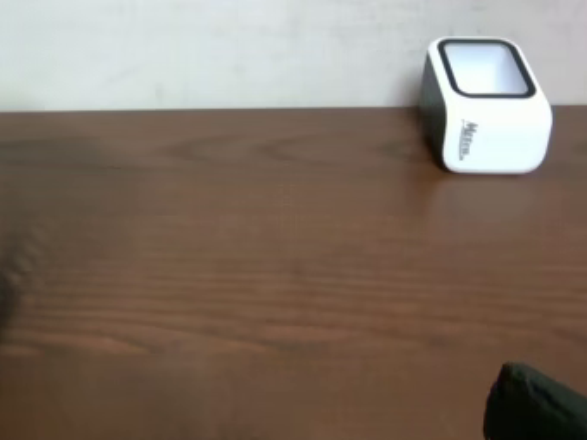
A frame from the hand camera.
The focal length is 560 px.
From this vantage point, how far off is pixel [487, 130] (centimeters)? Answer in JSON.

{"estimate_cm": 48.9}

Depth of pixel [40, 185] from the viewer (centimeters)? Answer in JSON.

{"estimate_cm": 45.1}

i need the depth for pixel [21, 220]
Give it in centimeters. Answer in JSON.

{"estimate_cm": 40.7}

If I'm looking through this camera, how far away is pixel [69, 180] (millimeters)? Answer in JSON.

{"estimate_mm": 460}

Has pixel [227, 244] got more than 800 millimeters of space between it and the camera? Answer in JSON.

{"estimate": false}

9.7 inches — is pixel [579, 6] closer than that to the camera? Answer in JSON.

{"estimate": false}

